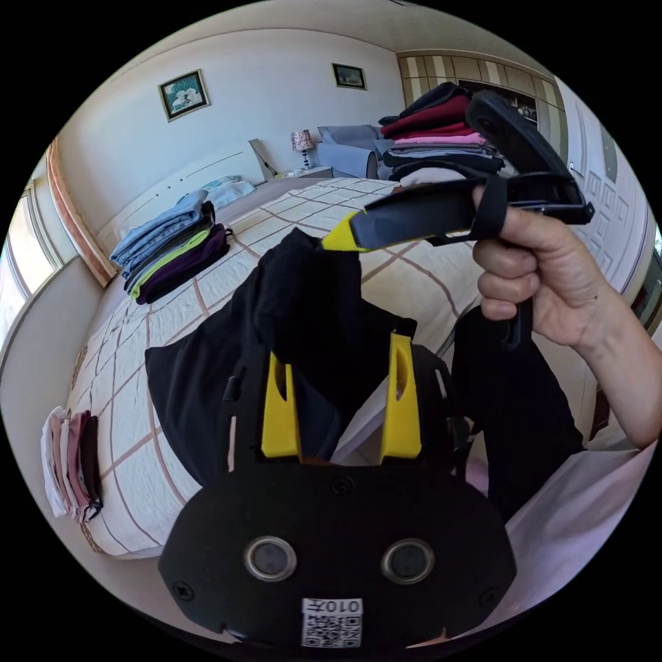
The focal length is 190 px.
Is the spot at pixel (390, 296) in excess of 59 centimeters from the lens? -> No.
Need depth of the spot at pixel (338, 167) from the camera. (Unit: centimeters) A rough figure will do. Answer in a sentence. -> The distance from the camera to the spot at pixel (338, 167) is 158 centimeters.
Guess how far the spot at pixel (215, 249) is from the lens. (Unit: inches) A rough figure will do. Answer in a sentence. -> Measured from the camera, the spot at pixel (215, 249) is 20 inches away.
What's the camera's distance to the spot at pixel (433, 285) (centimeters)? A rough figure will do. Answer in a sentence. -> Seen from the camera, the spot at pixel (433, 285) lies at a depth of 30 centimeters.
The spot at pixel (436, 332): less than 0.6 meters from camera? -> Yes.
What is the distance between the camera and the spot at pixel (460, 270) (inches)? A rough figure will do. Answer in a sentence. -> Measured from the camera, the spot at pixel (460, 270) is 13 inches away.
